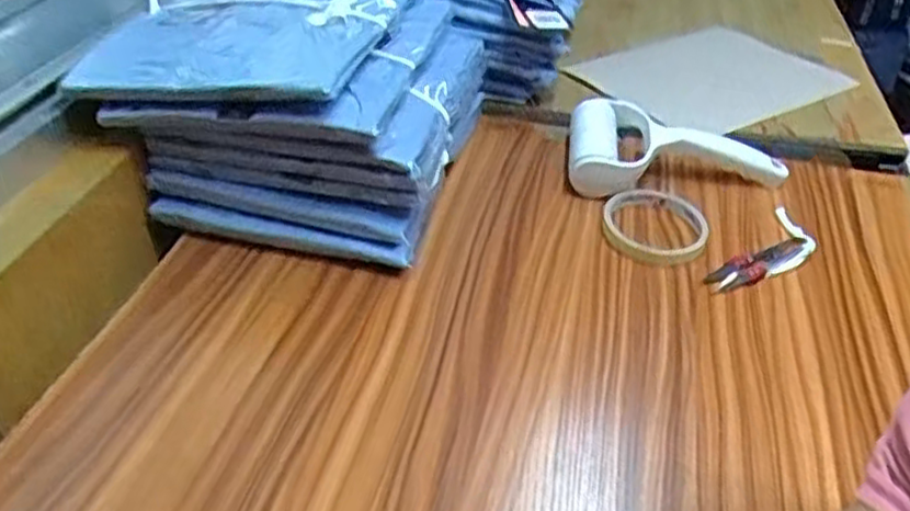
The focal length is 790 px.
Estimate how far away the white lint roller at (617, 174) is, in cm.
72.3
